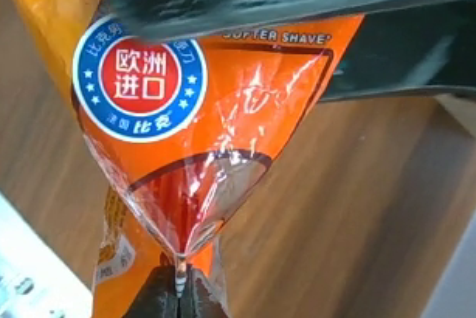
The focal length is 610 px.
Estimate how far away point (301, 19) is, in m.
0.098
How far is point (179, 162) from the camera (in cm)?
11.4
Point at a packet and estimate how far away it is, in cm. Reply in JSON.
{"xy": [188, 120], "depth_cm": 11.3}
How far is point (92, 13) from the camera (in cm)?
11.2
